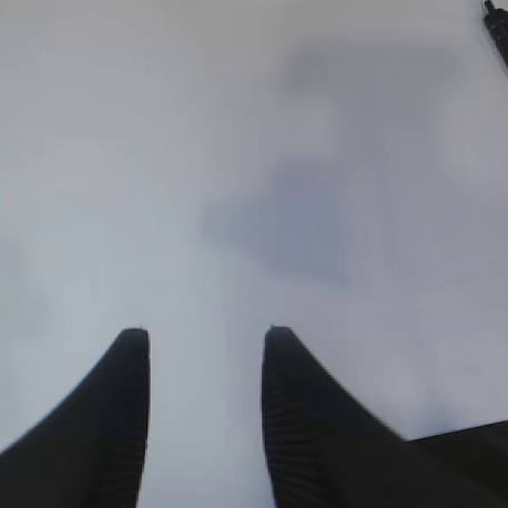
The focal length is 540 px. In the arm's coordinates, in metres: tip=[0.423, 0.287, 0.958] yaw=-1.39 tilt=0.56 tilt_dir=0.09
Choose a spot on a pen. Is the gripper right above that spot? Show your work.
Pen: pixel (500, 24)
Going straight down, the gripper lands at: (181, 344)
Gap right in the picture ≈ 0.193 m
Gap up in the picture ≈ 0.196 m
Picture right, in the arm's axes = (cos(yaw), sin(yaw)) = (cos(-1.39), sin(-1.39)) = (0.180, -0.984)
Picture up, in the arm's axes = (-sin(yaw), cos(yaw)) = (0.984, 0.180)
Move = gap right × picture right + gap up × picture up = 0.193 × (0.180, -0.984) + 0.196 × (0.984, 0.180) = (0.228, -0.155) m
Target = tip + move = (0.423, 0.287) + (0.228, -0.155) = (0.651, 0.132) m
Length of the move = √(0.228² + (-0.155)²) = 0.276 m
Lined up (within 0.02 m)? 0.276 ≥ 0.02, so no
